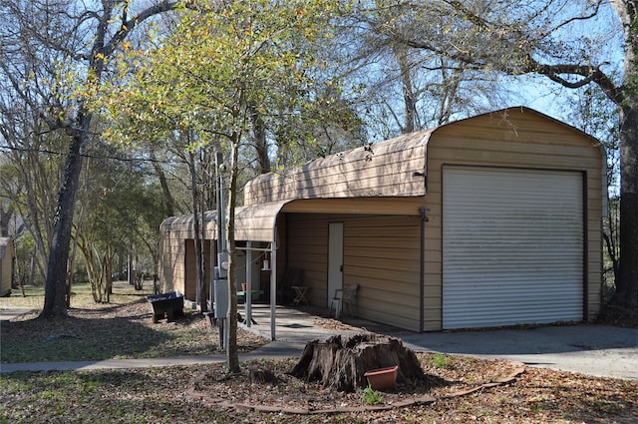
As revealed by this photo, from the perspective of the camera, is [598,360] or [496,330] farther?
[496,330]

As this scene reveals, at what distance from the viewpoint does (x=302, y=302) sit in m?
15.9

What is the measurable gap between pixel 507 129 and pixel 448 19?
246 centimetres

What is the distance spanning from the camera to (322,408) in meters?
5.94

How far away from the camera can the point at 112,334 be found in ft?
39.3

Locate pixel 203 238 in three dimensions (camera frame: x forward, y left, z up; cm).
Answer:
(1440, 277, -65)

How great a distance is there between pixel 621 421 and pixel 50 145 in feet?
51.9

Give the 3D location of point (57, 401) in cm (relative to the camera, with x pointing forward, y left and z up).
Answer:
(643, 281, -203)

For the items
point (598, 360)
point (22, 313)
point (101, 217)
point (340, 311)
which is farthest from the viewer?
point (101, 217)

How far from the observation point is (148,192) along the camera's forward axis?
76.8 ft

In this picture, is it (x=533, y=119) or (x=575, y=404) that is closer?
(x=575, y=404)

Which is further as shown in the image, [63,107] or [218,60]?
[63,107]

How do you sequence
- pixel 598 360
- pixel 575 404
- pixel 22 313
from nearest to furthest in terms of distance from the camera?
pixel 575 404, pixel 598 360, pixel 22 313

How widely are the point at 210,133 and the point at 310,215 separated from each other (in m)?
8.78

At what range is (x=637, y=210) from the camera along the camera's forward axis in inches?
488

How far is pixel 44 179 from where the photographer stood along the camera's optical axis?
54.4ft

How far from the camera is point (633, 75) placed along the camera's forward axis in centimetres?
1004

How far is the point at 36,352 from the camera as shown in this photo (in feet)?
32.9

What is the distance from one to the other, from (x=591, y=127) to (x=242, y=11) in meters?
11.1

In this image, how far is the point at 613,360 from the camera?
8445 mm

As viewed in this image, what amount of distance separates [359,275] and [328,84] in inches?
249

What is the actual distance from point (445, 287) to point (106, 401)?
21.0 feet

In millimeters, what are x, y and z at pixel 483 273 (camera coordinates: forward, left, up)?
(11234, -3093, -1159)
